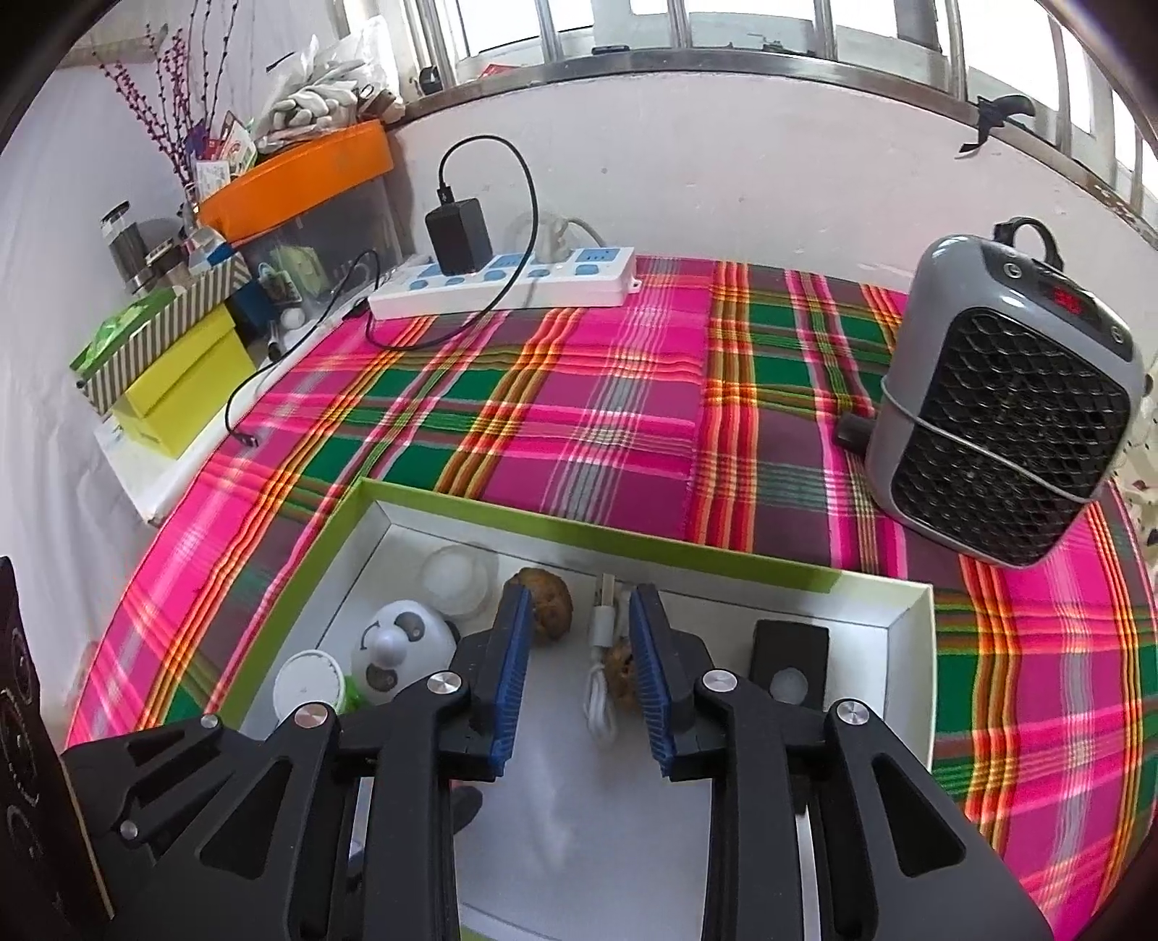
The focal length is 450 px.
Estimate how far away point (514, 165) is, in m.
0.41
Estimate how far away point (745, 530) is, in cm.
18.3
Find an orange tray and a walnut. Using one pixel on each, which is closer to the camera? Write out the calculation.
Orange tray: pixel (297, 177), depth ≈ 31.0 cm
Walnut: pixel (550, 601), depth ≈ 15.1 cm
Depths: 15.1 < 31.0
Closer: walnut
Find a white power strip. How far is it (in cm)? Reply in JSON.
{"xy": [555, 289], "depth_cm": 32.8}
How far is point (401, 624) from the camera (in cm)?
15.3
